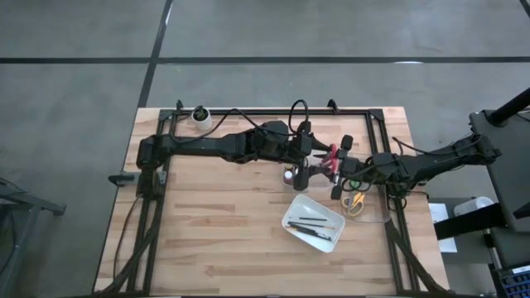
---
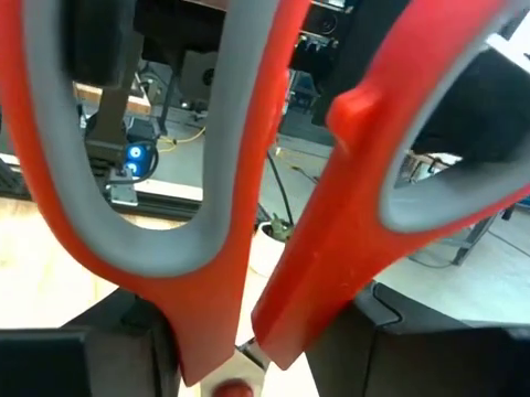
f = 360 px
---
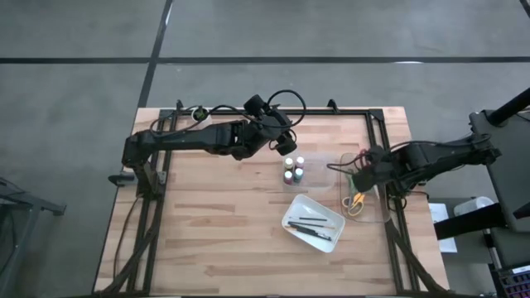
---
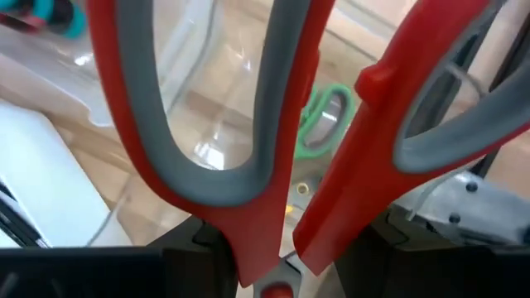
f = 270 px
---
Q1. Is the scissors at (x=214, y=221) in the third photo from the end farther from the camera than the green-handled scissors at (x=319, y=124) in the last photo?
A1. No.

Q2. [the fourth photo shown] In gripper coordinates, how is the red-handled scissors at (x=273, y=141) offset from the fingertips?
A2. Left 8 millimetres / up 37 millimetres / back 44 millimetres.

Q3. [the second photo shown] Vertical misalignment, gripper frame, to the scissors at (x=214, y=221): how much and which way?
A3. Up 31 millimetres.

